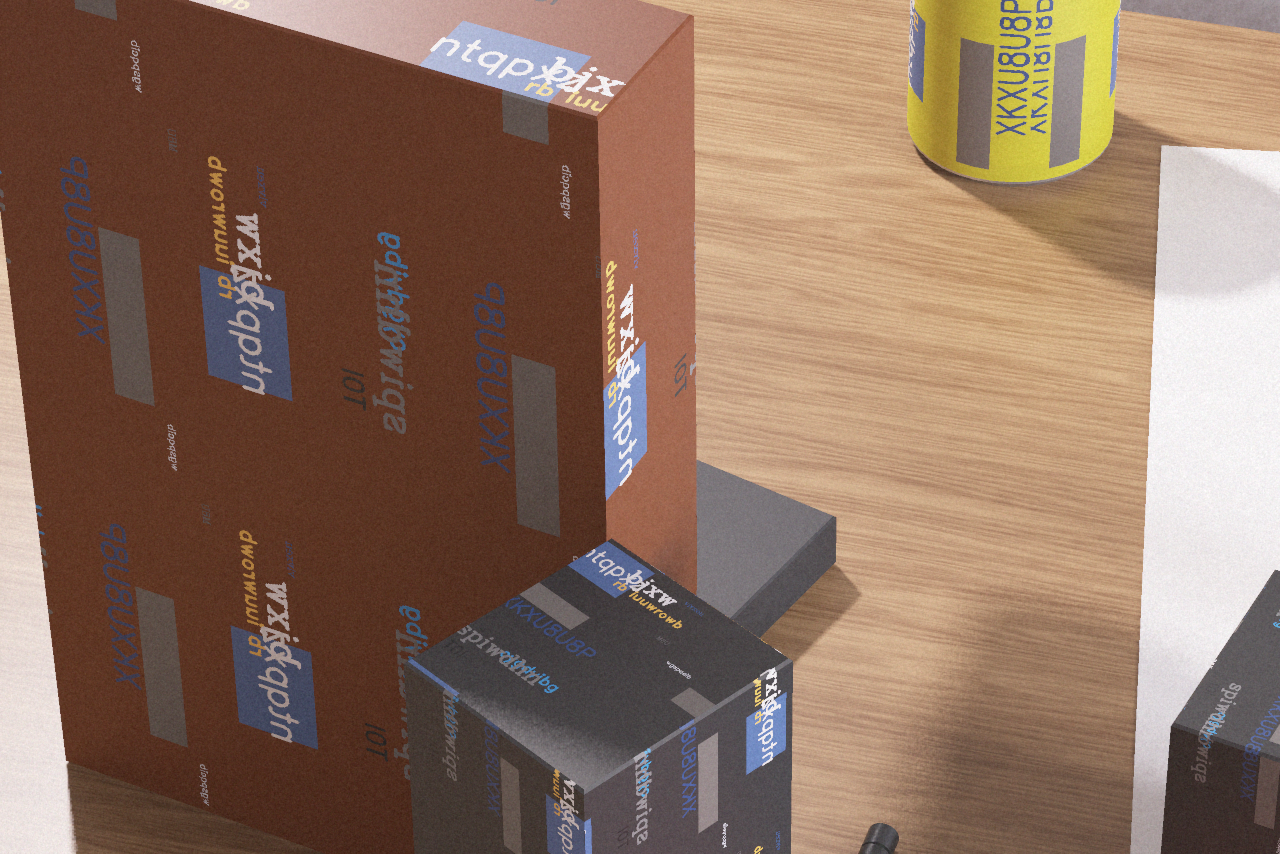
does pixel column 270, row 412 exceed 5.6 ft in distance from the camera
Answer yes or no. Answer: no
What is the depth value of pixel column 286, row 412? Answer: 4 ft
Find the depth of pixel column 163, row 560. Answer: 4 ft
Range to pixel column 301, row 636? Answer: 4 ft
